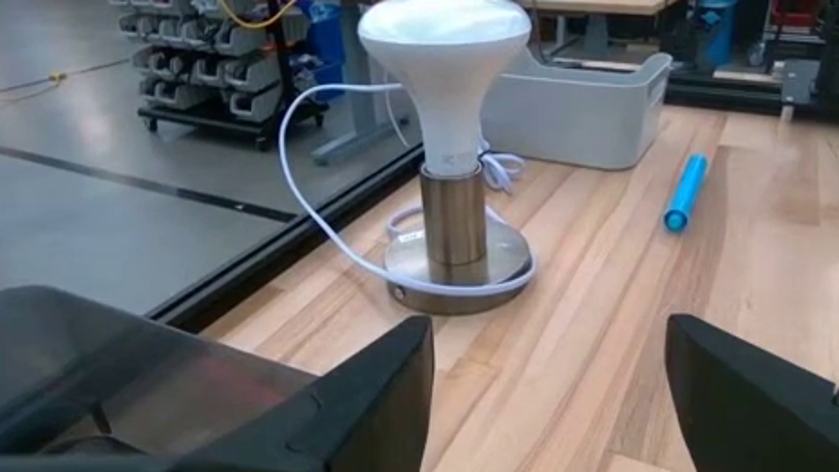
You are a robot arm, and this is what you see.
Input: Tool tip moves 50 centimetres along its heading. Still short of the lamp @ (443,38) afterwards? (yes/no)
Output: no
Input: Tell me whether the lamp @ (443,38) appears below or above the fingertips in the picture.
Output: above
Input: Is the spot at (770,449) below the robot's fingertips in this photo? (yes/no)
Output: yes
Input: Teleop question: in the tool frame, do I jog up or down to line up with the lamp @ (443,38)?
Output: up
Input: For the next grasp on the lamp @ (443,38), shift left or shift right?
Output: left
